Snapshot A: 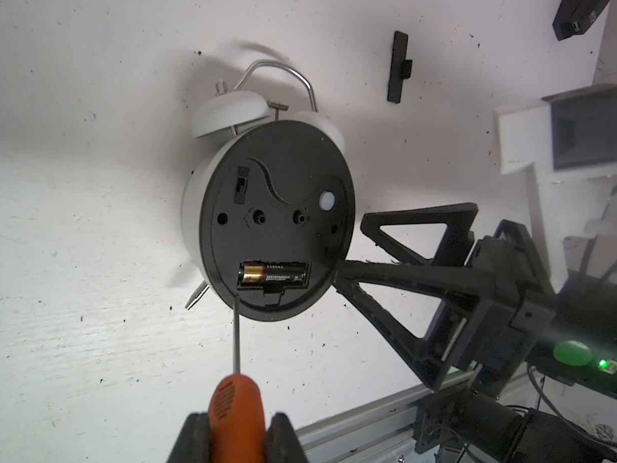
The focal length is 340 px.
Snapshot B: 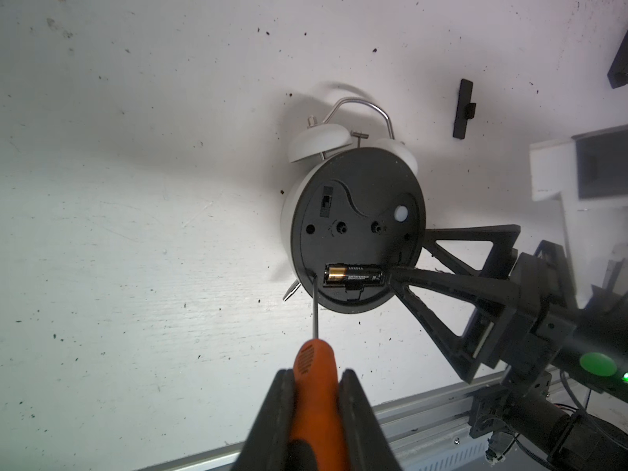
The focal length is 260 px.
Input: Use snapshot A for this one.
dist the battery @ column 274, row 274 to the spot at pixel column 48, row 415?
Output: approximately 16.3 cm
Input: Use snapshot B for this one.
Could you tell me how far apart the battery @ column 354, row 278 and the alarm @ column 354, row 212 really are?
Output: approximately 4.7 cm
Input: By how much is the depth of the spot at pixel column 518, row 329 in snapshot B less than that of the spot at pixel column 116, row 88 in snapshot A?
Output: 3.1 cm
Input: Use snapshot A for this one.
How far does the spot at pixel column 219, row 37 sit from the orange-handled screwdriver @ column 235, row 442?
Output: approximately 22.4 cm
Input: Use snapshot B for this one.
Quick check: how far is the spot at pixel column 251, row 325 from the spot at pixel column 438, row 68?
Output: approximately 29.3 cm
